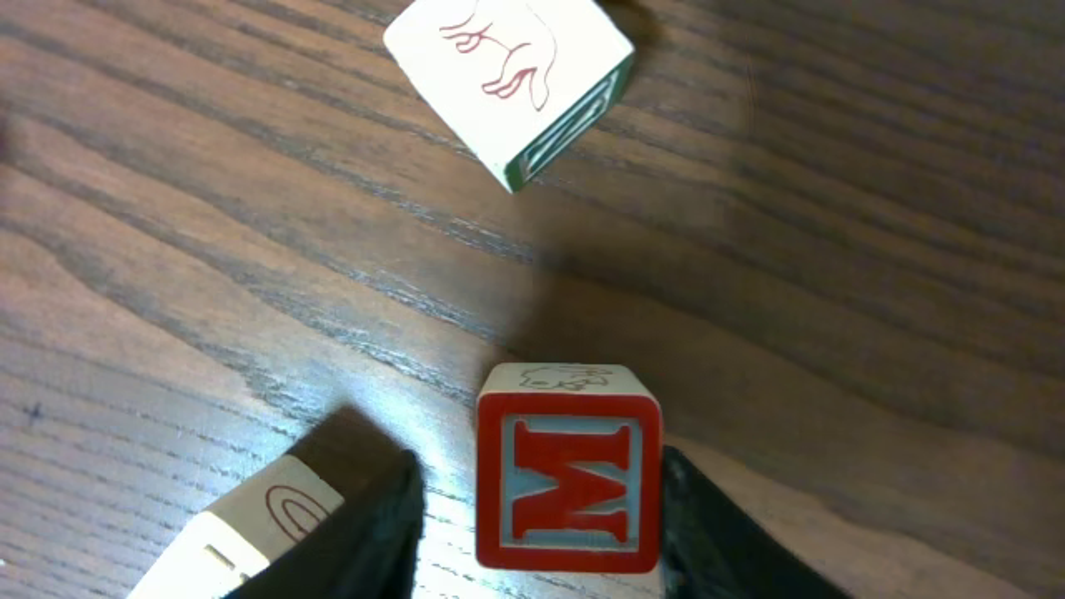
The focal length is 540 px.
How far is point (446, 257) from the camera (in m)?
0.117
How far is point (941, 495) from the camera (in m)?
0.116
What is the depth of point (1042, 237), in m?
0.113
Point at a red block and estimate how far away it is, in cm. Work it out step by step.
Pixel: (568, 415)
Opposite edges: (478, 465), (659, 470)
Span in the image = √((659 - 478)² + (470 - 465)²) = 181 px
True span ≈ 2.9 cm
Depth = focal length · true span / span in the image = 540 · 2.9 / 181 = 8.7 cm
